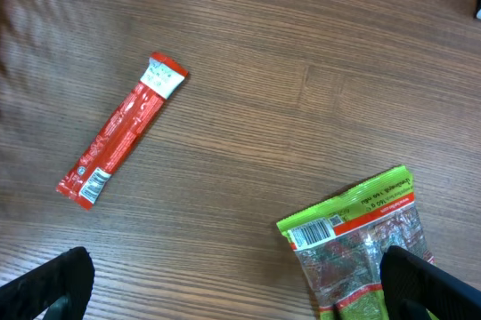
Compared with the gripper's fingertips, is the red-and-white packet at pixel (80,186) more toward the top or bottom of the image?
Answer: top
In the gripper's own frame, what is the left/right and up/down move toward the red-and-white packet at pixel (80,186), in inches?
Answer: 5.5 to the left and 2.3 down
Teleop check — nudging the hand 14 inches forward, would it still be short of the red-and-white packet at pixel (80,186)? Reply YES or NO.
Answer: NO
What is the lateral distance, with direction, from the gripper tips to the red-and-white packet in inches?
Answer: 5.5 to the left
